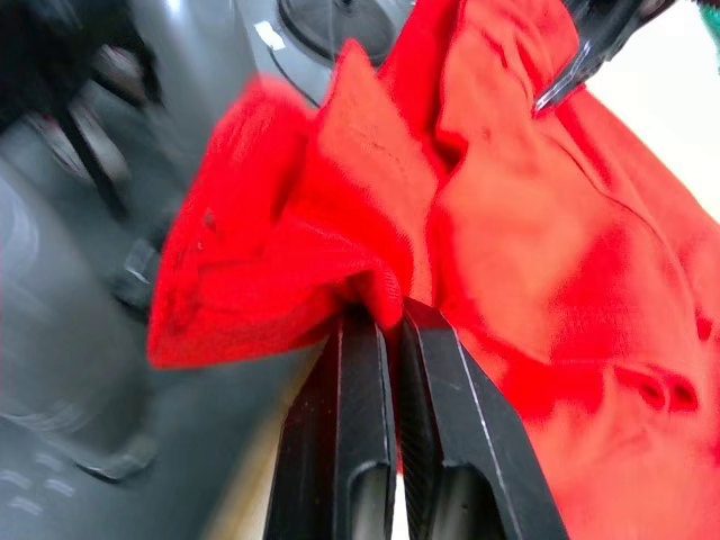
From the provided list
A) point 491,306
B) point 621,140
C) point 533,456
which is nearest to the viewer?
point 533,456

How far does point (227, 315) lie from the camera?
8.2cm

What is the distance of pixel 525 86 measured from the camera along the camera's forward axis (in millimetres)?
177

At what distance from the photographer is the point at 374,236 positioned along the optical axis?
0.093 m

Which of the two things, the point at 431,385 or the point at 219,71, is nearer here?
the point at 431,385

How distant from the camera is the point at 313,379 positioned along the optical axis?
0.070 meters

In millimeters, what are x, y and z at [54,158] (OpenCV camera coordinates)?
(-574, -204, 818)

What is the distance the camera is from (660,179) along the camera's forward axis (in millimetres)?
210

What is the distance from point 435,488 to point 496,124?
0.452 feet

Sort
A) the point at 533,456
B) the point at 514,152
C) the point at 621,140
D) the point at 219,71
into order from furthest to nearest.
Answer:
the point at 219,71 → the point at 621,140 → the point at 514,152 → the point at 533,456

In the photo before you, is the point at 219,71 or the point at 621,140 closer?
the point at 621,140

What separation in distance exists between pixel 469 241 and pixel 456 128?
46 mm

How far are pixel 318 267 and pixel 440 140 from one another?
7.9cm

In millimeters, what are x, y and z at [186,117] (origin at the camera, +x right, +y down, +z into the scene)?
(-150, -129, 380)

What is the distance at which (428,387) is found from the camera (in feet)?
0.215

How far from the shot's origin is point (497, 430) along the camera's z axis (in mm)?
62

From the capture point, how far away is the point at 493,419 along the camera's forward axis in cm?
6.3

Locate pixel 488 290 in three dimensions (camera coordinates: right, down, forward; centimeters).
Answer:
(3.3, 0.6, 11.4)

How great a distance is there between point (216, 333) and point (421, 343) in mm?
38

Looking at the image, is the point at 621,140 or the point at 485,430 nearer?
the point at 485,430

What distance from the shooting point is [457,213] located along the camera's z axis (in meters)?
0.123

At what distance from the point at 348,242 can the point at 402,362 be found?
25 millimetres

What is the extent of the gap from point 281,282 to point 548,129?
0.158 metres
